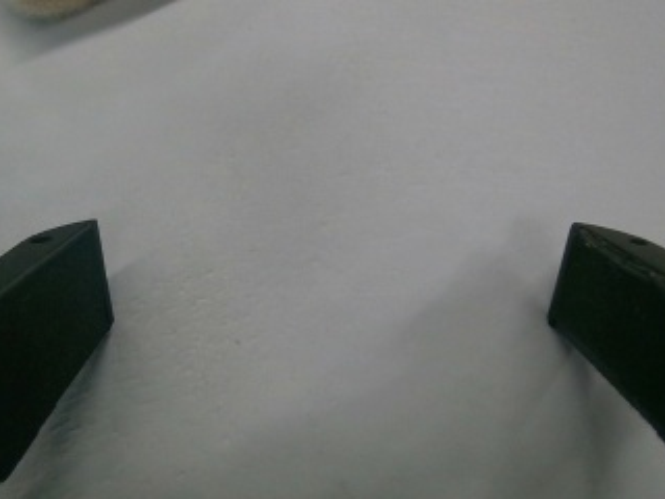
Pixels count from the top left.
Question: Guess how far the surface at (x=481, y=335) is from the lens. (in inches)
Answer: The camera is 3.9 inches from the surface at (x=481, y=335).

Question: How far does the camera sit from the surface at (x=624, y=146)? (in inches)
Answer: Roughly 4.9 inches from the viewpoint.

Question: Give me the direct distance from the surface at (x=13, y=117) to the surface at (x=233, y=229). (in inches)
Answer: My estimate is 2.7 inches.

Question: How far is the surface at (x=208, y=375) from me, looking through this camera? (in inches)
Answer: The camera is 3.6 inches from the surface at (x=208, y=375).

